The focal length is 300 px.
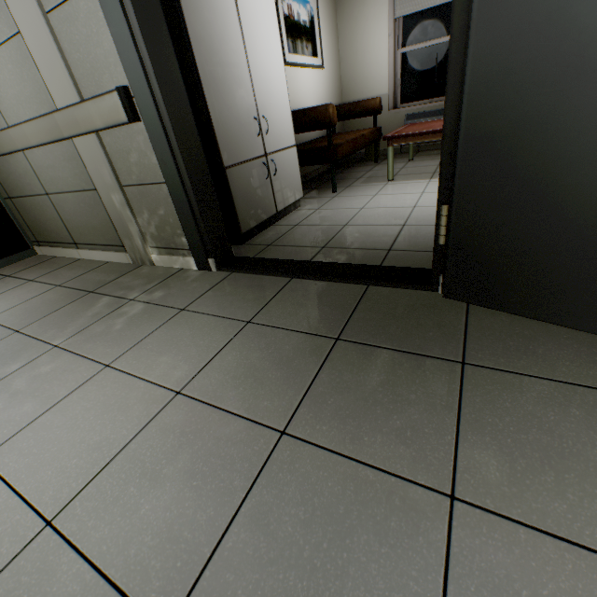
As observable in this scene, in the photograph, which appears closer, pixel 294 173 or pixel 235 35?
pixel 235 35

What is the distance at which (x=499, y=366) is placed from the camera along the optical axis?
42.4 inches

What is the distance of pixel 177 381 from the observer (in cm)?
128

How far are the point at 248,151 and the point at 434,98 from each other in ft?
14.5

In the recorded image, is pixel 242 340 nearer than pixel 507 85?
No

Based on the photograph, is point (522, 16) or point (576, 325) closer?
point (522, 16)

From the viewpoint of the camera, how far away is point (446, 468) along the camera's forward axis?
81cm

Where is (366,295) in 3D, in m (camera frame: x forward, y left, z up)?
(1.62, -0.37, 0.02)

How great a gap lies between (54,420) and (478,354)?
169cm

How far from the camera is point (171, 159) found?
6.11 ft

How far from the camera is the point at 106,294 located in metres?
2.20

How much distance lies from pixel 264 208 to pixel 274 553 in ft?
8.39

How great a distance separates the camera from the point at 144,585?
70 centimetres

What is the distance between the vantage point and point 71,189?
256 centimetres

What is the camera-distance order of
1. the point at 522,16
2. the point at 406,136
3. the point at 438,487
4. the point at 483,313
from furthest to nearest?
the point at 406,136 > the point at 483,313 > the point at 522,16 > the point at 438,487

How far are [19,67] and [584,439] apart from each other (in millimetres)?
3608

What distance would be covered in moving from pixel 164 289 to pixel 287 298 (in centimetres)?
96

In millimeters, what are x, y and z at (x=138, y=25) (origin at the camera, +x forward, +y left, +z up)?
(1531, 821, 1400)

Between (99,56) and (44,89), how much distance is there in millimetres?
695

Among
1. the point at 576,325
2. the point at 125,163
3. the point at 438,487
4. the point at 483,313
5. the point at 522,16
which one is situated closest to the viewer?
the point at 438,487

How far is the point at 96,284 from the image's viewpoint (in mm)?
2391

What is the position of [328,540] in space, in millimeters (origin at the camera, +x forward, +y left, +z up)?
(718, -73, -582)

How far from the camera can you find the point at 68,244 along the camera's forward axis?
3.11 metres
